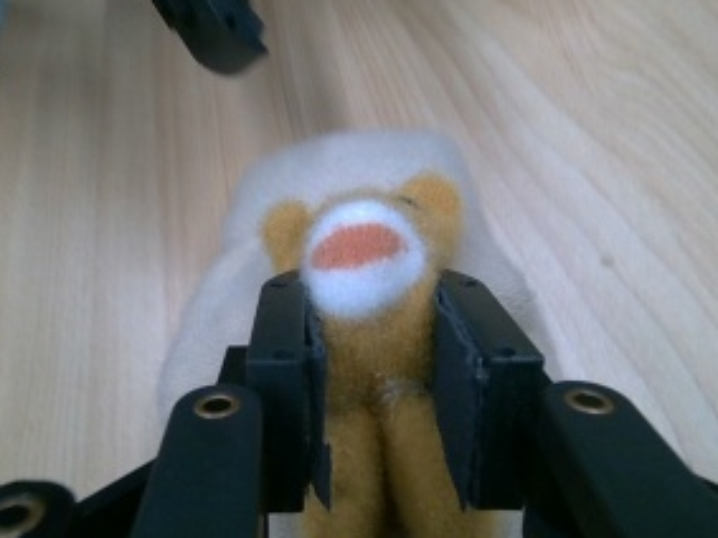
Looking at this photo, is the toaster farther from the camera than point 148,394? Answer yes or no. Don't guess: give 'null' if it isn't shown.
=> null
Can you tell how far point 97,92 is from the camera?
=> Roughly 25.0 cm
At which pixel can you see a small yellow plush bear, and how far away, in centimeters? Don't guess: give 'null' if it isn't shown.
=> 369,303, 8.5 cm
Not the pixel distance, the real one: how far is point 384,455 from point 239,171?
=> Roughly 15.9 cm
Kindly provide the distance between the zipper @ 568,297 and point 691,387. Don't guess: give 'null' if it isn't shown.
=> null
